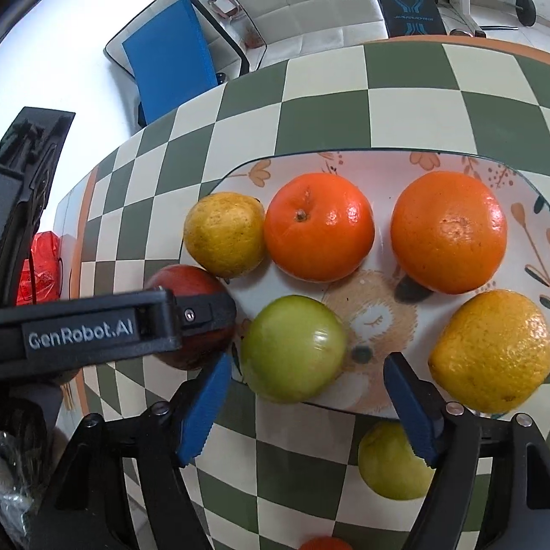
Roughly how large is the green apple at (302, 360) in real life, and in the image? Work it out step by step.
True size ~ 5.1 cm
Endpoints: (256, 316), (328, 384)
Apparent size = sqrt((328 - 256)**2 + (384 - 316)**2) = 99 px
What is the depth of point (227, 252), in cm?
14.3
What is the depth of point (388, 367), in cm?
10.3
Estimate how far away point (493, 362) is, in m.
0.080
